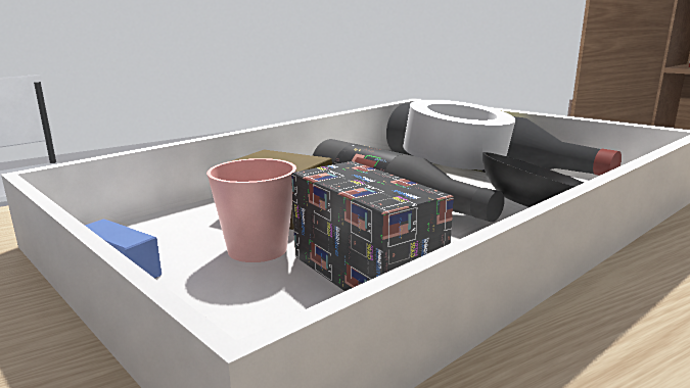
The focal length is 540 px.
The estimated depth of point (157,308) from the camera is 26 cm.
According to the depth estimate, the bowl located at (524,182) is 49 cm from the camera.
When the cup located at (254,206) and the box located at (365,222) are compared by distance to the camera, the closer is the box.
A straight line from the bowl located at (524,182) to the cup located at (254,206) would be 24 cm long.
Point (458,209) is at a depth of 53 cm.
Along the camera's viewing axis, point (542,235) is 39 cm out.
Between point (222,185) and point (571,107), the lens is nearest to point (222,185).
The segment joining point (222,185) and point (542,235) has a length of 25 cm.
